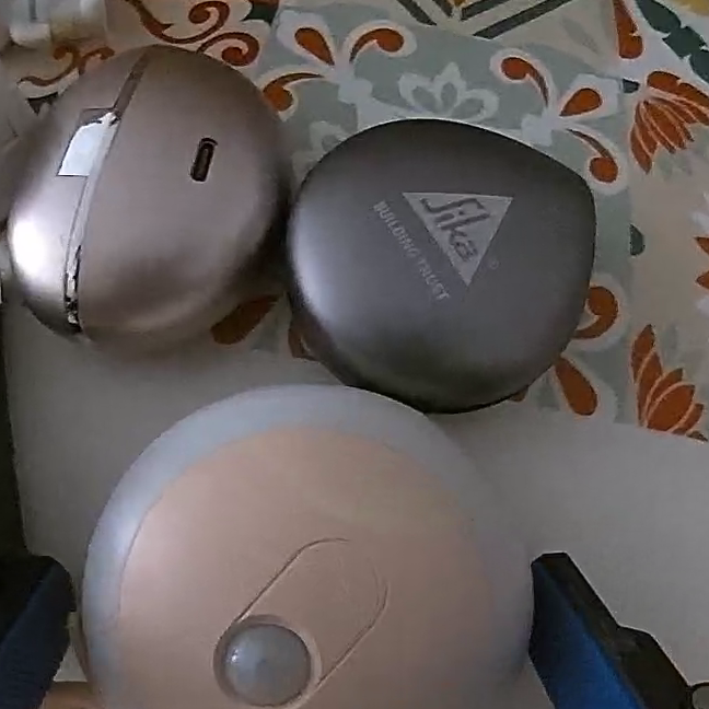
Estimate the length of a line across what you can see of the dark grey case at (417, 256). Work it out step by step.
Real span ≈ 5.2 cm
Opposite edges: (293, 213), (583, 313)
Span in the image = √((583 − 293)² + (313 − 213)²) = 307 px
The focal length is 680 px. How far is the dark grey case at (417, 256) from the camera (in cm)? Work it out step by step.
Depth = focal length × real span ÷ span in the image = 680 × 5.2 ÷ 307 = 11.5 cm
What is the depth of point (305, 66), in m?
0.147
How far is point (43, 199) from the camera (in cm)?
10.8
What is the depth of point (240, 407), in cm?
10.2
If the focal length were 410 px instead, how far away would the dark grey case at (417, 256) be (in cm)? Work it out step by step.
Depth = focal length × real span ÷ span in the image = 410 × 5.2 ÷ 307 = 6.9 cm
